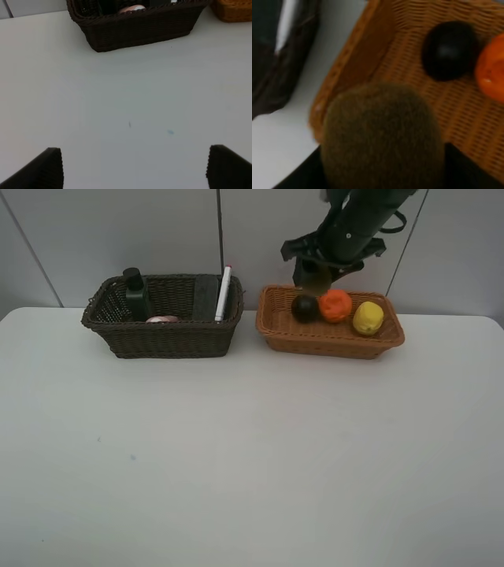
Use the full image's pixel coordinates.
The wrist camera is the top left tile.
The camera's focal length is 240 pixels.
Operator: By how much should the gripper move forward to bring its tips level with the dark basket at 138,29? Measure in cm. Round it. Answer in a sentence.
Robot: Along the tool axis, the dark basket at 138,29 sits beyond the tool tip by 39 centimetres.
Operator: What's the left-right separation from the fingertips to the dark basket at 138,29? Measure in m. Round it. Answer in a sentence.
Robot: The TCP must translate sideways to align with the dark basket at 138,29, by 0.02 metres right.
